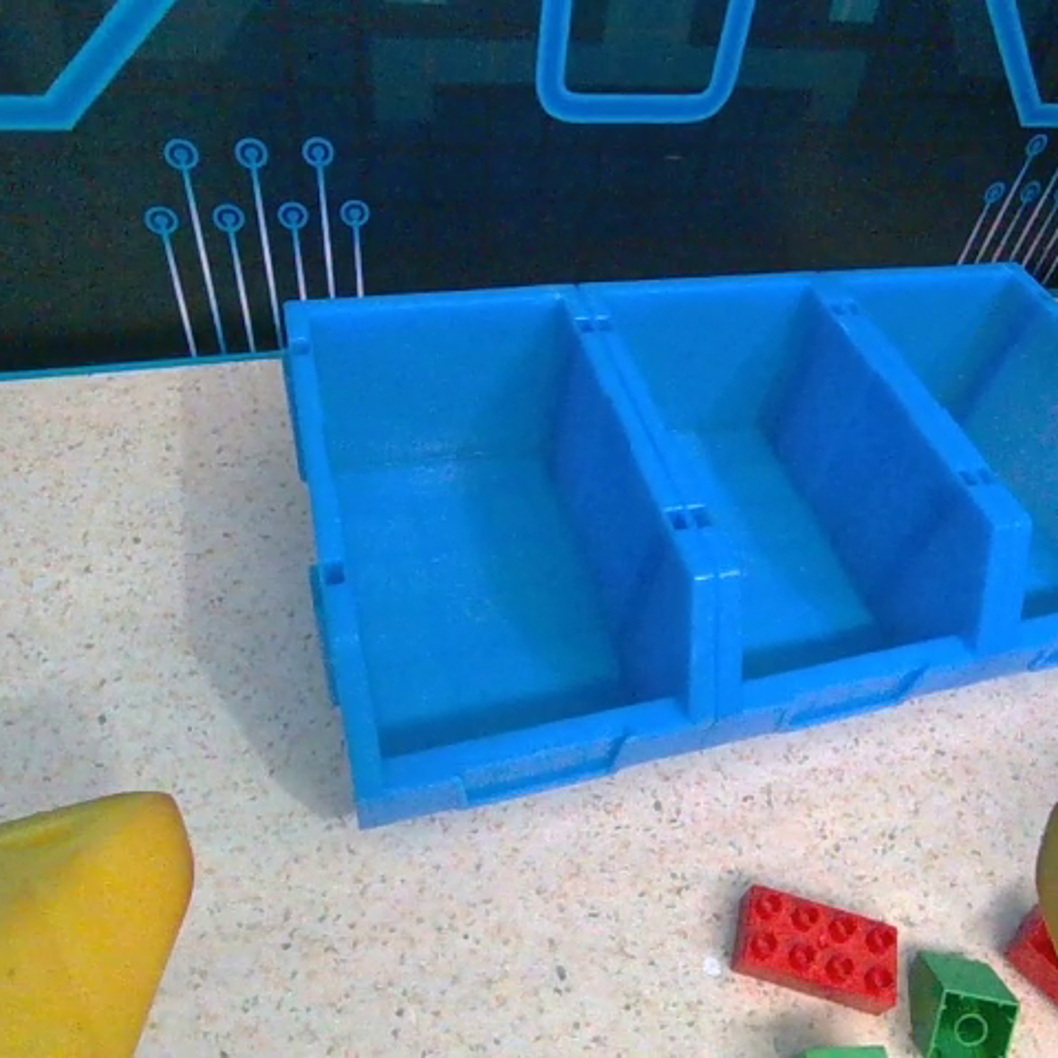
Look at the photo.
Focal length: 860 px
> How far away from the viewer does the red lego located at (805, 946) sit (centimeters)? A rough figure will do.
The red lego located at (805, 946) sits about 35 centimeters away.
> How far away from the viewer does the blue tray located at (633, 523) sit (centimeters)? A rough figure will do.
Depth: 40 centimeters.
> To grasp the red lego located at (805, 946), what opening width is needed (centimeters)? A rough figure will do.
3 centimeters
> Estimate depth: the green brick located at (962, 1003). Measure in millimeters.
Maybe 338 millimeters.
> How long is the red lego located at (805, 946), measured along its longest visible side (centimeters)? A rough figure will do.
close to 7 centimeters
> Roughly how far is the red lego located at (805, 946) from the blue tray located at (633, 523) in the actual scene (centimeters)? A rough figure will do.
It comes to 19 centimeters.
